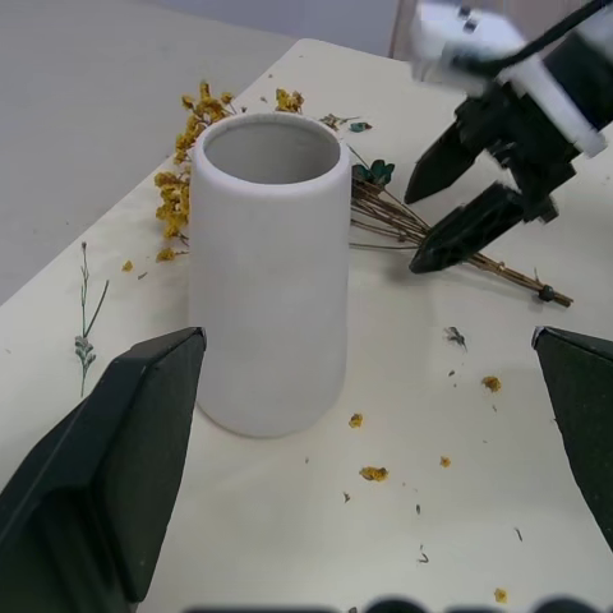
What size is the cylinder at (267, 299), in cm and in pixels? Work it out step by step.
True size: about 14.3 cm
Opposite edges: (264, 436), (272, 114)
Size in the image = sqrt((272 - 264)^2 + (436 - 114)^2) = 322 px
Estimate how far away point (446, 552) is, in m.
0.218
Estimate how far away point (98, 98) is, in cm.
46.4
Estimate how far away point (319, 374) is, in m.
0.228
